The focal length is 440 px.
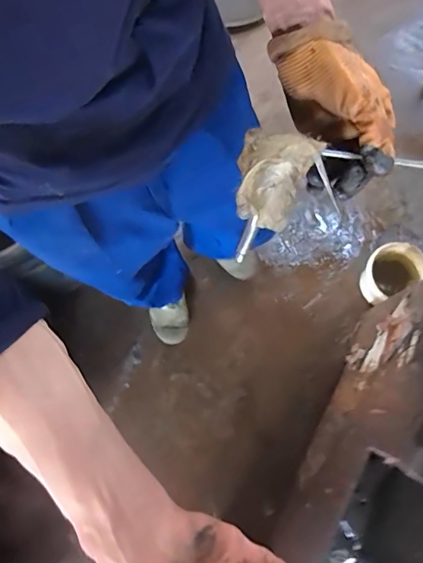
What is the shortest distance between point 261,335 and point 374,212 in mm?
518

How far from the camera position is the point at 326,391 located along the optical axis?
4.064ft

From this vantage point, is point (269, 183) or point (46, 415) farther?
point (269, 183)

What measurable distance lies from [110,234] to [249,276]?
0.758m

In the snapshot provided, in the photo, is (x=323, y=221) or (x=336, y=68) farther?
(x=323, y=221)

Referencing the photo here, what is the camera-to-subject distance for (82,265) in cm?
65.2

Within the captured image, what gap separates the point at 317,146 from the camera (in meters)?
0.372

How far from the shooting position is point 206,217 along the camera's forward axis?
0.655 meters

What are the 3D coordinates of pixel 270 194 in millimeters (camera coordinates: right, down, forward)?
(52, -76, 381)

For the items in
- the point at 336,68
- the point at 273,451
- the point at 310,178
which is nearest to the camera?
the point at 336,68

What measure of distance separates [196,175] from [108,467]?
0.371m

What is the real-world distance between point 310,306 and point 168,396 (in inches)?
19.07

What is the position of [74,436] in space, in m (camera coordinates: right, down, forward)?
(-0.098, 0.112, 0.327)

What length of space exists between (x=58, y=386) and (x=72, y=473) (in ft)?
0.204

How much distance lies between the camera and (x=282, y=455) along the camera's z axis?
1.181 m

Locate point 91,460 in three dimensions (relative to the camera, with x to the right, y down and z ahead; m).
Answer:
(-0.086, 0.129, 0.324)

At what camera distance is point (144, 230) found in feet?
2.079

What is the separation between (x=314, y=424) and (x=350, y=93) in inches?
40.96

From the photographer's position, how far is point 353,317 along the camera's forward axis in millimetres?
1254

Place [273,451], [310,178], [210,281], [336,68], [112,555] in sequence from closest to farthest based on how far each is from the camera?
[112,555], [336,68], [310,178], [273,451], [210,281]

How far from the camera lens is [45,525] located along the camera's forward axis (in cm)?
123.9

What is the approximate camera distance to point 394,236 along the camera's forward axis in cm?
129.3

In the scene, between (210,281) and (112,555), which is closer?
(112,555)
